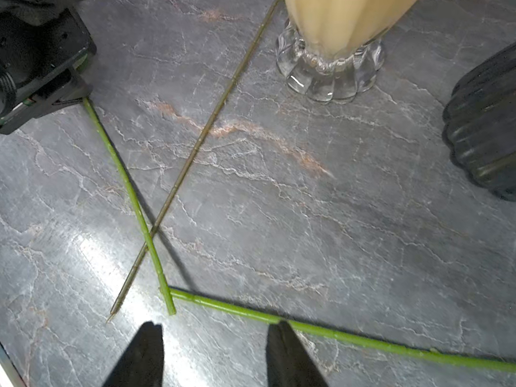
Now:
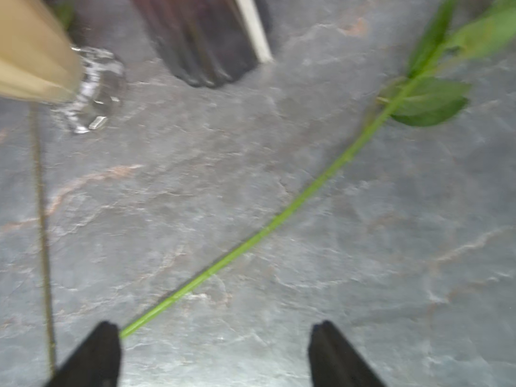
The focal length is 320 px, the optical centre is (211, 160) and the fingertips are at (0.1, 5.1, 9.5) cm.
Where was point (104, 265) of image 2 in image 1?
[236, 230]
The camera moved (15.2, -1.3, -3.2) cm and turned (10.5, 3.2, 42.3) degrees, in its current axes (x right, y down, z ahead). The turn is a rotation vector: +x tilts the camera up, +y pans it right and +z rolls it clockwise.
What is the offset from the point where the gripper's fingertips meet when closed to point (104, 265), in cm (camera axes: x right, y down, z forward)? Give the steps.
Match in image 1: (236, 230)
Lens distortion: small
With the camera's turn undone = (236, 230) rotated by (-10.5, -3.2, -42.3) degrees = (284, 257)
Shift in x = 284 − 104 = 180 px
Pixels from centre = 284 − 211 = 73 px
Depth = (focal length × move right − pixels from centre × move ahead) ÷ shift = (320 × 15.2 − 73 × (-3.2)) ÷ 180 = (4864 − (-233.6)) ÷ 180 = 5097.6 ÷ 180 = 28.3 cm
Right of the camera ≈ -9.5 cm
Down from the camera ≈ 8.7 cm
From the fingertips = (right, down, depth) − fingertips = (-9.5, 8.7, 28.3) − (0.1, 5.1, 9.5) = (-9.6, 3.6, 18.8) cm
Is that point where the fingertips would close? no
